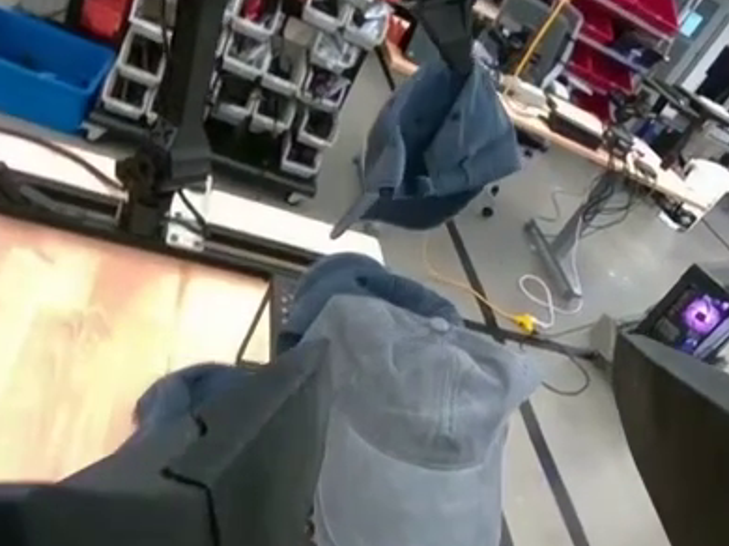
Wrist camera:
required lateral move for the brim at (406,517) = left
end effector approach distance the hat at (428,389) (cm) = 29.1
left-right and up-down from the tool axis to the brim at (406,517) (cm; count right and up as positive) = -1.5, -27.0
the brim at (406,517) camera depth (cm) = 42.9
